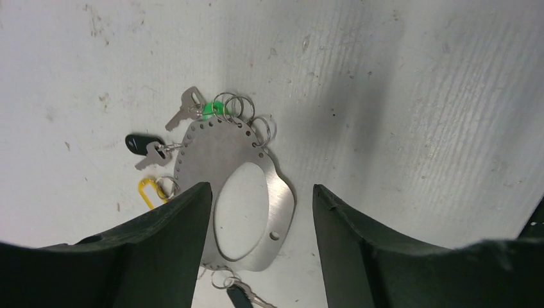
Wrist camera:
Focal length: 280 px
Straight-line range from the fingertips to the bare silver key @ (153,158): 16 centimeters.
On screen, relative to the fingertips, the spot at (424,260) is lower.
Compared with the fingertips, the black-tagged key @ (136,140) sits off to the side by 13 centimeters left.
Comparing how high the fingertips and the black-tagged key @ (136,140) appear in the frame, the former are lower.
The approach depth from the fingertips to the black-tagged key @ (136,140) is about 10 centimeters.
